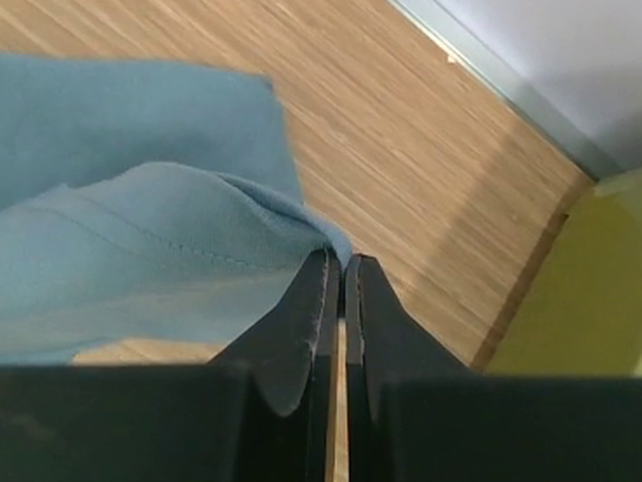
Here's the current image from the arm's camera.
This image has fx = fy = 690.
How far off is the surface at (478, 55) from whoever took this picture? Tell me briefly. The z-distance from the camera to the surface at (478, 55) is 19.3 in.
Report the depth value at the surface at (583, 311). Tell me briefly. The surface at (583, 311) appears at a camera distance of 15.0 in.
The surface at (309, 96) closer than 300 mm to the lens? no
